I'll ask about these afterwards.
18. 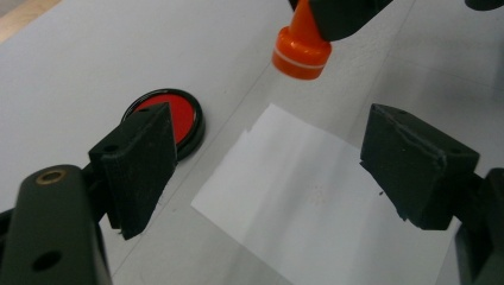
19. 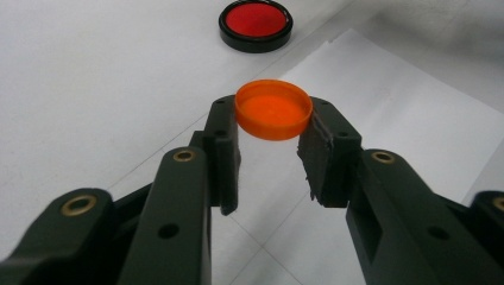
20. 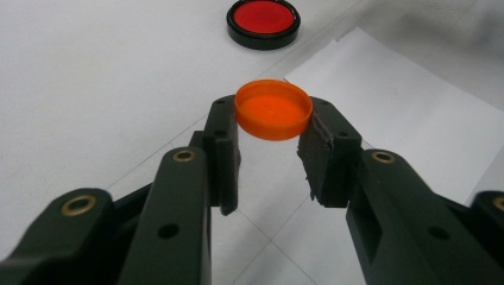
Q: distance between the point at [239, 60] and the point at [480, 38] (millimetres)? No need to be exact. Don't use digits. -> two hundred forty-one millimetres
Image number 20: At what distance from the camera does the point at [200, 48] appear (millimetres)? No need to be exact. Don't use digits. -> two hundred thirty millimetres
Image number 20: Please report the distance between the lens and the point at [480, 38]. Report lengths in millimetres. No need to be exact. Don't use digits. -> two hundred fifty-four millimetres
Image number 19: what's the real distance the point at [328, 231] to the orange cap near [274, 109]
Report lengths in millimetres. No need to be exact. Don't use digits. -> eighty-three millimetres
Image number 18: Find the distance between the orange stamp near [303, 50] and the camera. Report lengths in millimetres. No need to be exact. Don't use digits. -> one hundred twelve millimetres
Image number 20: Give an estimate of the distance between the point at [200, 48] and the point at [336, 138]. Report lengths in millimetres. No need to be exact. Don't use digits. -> one hundred eighty-four millimetres
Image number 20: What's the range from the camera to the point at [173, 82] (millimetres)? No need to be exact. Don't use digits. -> two hundred seven millimetres
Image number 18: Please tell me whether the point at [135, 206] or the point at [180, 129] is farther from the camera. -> the point at [180, 129]
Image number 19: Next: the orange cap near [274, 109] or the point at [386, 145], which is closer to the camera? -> the orange cap near [274, 109]
